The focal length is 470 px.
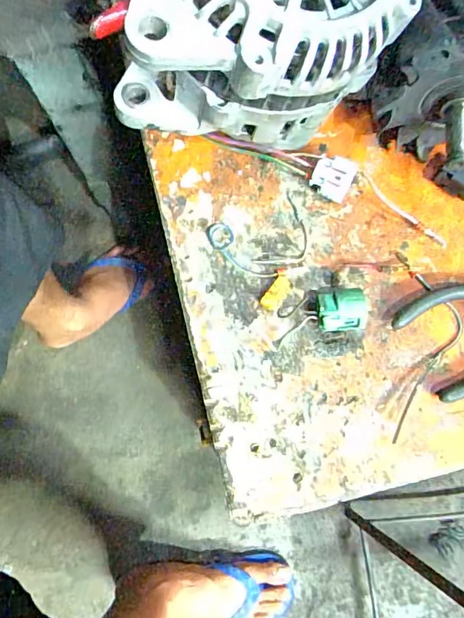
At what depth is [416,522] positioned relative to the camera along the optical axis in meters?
0.725

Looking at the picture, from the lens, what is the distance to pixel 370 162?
344 mm

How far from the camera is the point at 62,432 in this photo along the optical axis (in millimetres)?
768

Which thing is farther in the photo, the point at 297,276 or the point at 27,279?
the point at 27,279

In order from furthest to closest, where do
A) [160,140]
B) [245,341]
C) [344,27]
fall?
[160,140], [245,341], [344,27]

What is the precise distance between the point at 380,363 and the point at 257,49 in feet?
0.644

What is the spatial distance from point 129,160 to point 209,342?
16.65 inches

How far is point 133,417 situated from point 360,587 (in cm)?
43.9

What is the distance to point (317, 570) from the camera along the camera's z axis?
0.720 meters

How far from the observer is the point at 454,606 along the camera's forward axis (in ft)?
2.322

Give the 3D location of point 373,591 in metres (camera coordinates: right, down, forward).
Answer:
(0.215, 0.429, 0.711)

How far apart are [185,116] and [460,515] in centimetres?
72.5

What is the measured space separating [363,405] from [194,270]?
14.1 centimetres

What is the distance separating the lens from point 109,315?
767 mm

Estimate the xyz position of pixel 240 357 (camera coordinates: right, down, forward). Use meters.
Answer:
(0.005, 0.031, 0.301)

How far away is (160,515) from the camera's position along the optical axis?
0.735m

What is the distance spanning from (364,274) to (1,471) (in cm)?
69.3

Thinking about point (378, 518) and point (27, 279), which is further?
point (378, 518)

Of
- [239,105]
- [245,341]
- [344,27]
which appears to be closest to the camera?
[344,27]

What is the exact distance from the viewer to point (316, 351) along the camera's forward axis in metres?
0.305

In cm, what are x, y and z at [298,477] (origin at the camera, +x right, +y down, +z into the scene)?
(4.0, 10.2, 28.2)

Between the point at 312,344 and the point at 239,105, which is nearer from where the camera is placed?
the point at 239,105

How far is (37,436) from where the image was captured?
0.765 meters
